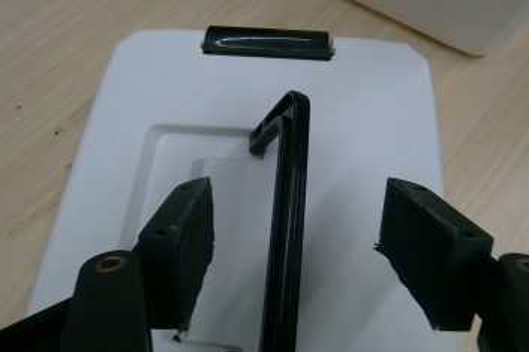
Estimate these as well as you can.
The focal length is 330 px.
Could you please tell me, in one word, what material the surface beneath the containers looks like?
Wood

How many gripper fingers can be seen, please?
Two fingers

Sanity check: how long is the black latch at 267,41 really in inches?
2.7 inches.

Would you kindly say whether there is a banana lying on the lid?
No, there is no banana on the lid.

